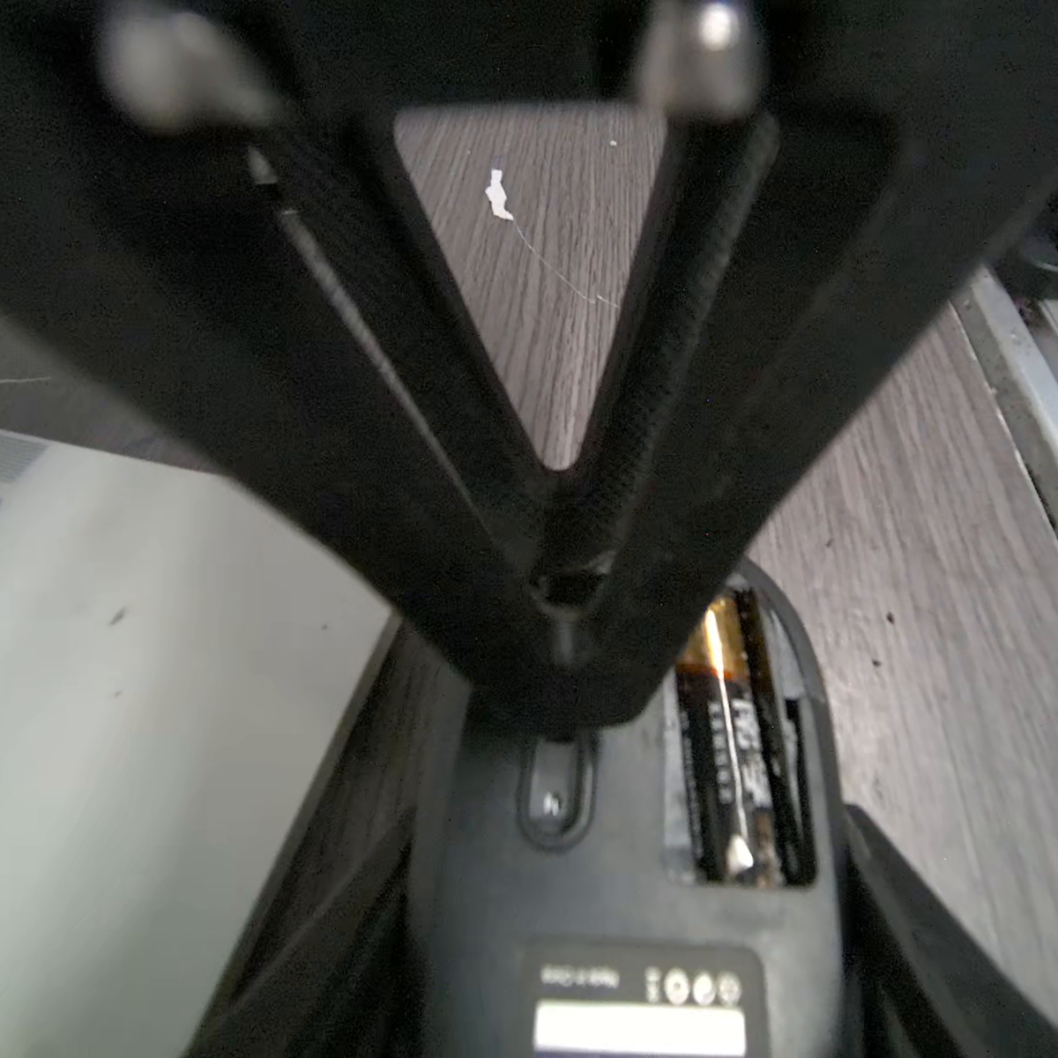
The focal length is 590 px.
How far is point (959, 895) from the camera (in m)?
0.098
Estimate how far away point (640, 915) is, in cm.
6.8
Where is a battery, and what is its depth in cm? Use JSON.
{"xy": [728, 784], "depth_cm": 7.6}
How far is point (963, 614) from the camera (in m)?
0.127
